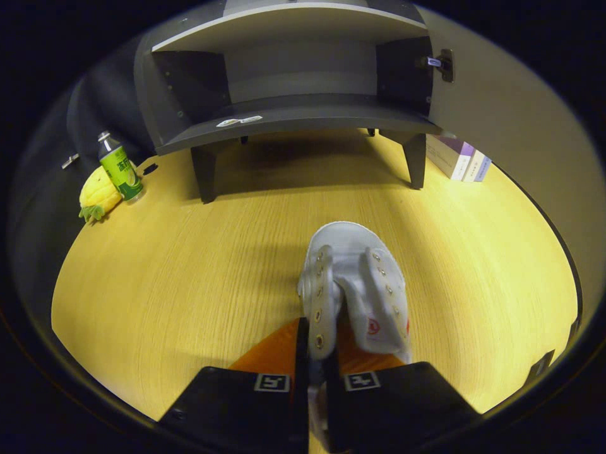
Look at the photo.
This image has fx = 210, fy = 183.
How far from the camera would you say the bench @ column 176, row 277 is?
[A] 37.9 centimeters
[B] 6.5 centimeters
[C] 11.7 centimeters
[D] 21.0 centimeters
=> [D] 21.0 centimeters
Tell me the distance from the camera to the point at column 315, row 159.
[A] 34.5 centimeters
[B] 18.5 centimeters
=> [A] 34.5 centimeters
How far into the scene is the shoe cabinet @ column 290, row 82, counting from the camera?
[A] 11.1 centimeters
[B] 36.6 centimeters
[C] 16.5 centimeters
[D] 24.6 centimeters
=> [B] 36.6 centimeters
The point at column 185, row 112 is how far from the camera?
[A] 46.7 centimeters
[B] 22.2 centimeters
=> [B] 22.2 centimeters
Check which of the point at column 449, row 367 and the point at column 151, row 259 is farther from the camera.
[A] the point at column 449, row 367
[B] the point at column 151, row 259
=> [B] the point at column 151, row 259
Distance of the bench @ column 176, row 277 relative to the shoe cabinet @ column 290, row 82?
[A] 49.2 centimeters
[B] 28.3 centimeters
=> [A] 49.2 centimeters
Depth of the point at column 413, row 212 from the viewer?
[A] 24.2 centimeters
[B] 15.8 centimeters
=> [A] 24.2 centimeters
